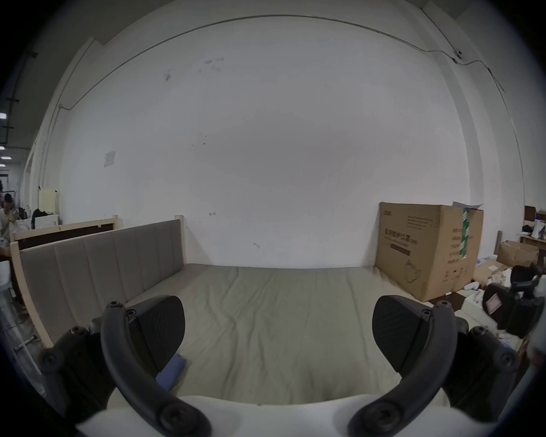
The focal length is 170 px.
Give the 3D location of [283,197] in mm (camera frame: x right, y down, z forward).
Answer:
(72, -147, 1171)

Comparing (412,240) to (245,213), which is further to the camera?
(245,213)

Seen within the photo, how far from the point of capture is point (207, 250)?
1.234 m

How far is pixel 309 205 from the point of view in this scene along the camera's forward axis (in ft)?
3.826

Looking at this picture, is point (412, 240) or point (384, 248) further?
point (384, 248)

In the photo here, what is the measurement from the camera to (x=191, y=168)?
1186mm

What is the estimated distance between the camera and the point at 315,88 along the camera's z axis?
1077 millimetres

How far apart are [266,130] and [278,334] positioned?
1.226 metres

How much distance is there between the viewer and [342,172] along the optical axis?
113.2cm

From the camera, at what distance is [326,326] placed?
54.6cm

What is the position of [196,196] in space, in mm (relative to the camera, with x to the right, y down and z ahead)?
(-583, -167, 1203)

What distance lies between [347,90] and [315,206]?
3.403 feet

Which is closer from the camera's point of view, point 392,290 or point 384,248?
point 392,290

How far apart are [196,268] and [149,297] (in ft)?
1.581

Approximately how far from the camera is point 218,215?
1206 mm

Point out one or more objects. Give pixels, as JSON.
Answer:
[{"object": "padded grey headboard", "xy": [100, 266]}, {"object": "blue garment", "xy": [171, 372]}]

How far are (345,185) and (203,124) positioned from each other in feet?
3.928

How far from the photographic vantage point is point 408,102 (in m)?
1.010
